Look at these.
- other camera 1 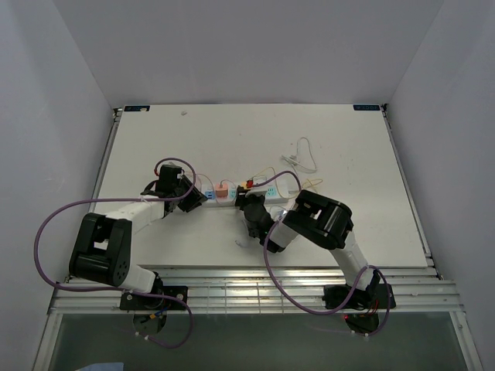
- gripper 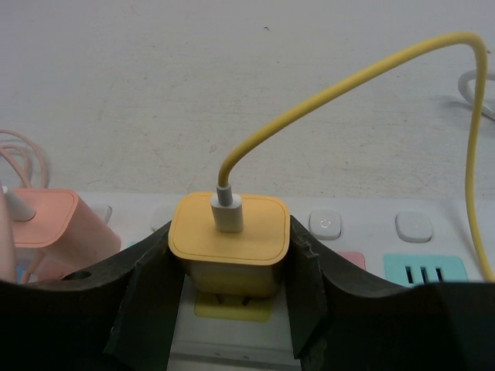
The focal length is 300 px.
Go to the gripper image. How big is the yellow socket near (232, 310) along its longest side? Around 3.4 centimetres.
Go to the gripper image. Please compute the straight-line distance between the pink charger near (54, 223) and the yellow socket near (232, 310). Around 8.1 centimetres.
